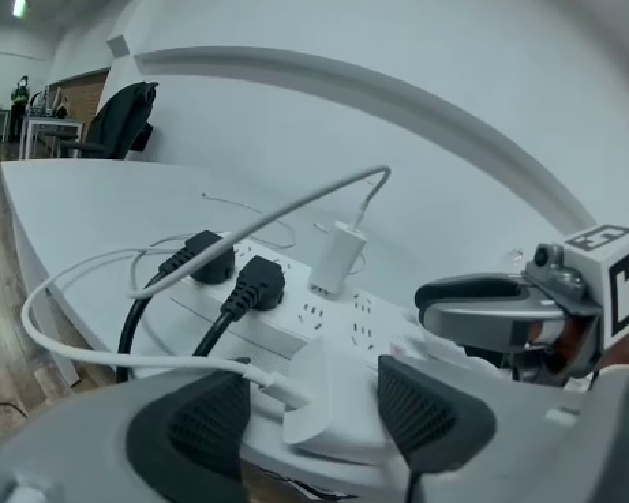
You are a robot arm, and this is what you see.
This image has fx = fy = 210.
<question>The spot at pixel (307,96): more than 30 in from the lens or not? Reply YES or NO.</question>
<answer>YES</answer>
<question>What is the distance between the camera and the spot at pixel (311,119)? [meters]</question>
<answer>The depth is 1.085 m.</answer>
